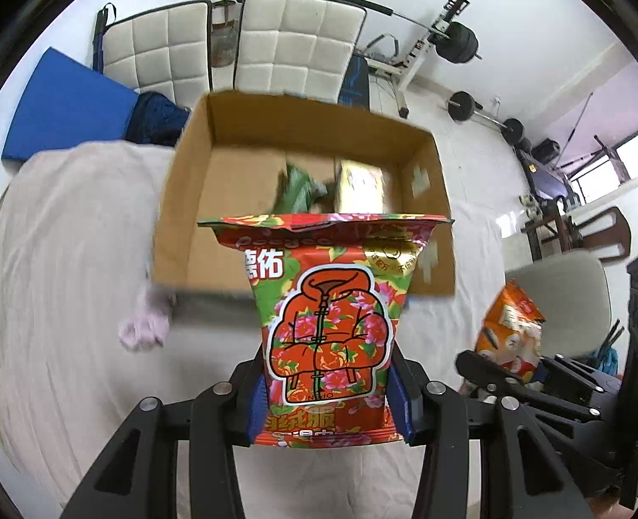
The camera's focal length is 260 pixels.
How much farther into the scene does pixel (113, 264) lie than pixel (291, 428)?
19.0 cm

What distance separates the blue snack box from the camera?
not in the image

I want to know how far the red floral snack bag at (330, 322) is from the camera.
8.8 cm

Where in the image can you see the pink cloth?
(142, 332)

